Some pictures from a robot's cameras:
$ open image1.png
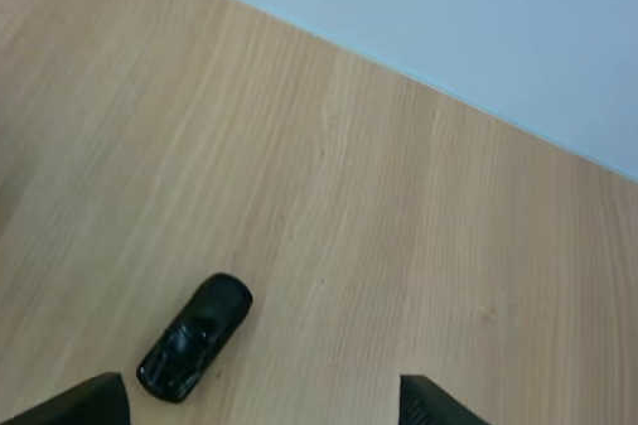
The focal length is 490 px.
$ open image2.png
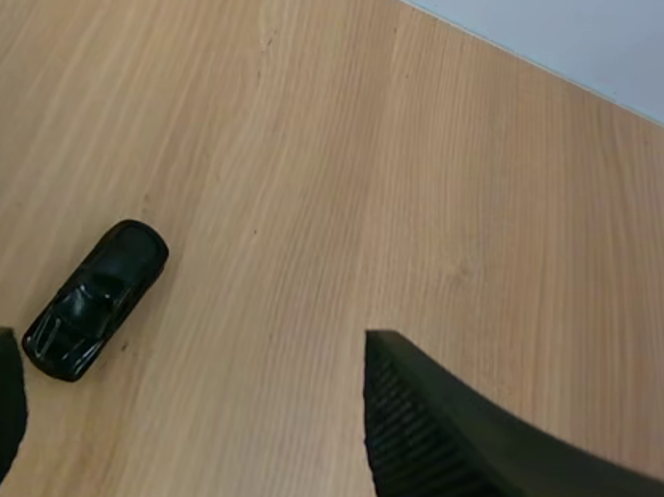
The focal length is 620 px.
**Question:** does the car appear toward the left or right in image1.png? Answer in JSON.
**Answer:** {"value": "left"}

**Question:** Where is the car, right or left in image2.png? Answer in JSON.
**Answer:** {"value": "left"}

